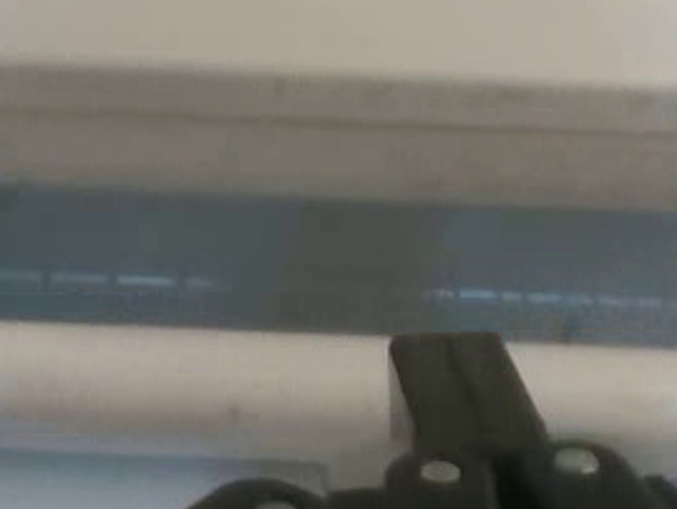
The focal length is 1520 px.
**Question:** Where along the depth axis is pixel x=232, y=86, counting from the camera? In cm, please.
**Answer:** 25.7

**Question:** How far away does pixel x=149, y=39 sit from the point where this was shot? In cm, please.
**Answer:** 25.4

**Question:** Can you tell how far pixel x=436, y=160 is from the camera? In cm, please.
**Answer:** 27.6

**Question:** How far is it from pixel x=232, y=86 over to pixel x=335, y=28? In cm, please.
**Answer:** 2.0

